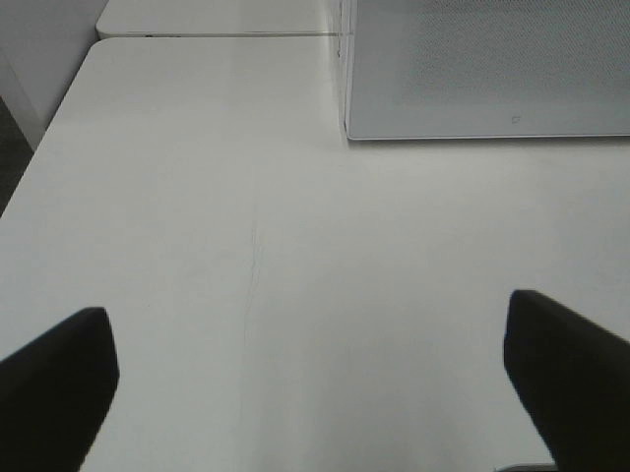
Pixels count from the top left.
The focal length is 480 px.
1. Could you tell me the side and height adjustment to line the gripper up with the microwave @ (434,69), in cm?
12.3 right and 3.6 up
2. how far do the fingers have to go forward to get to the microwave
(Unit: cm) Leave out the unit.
38.8
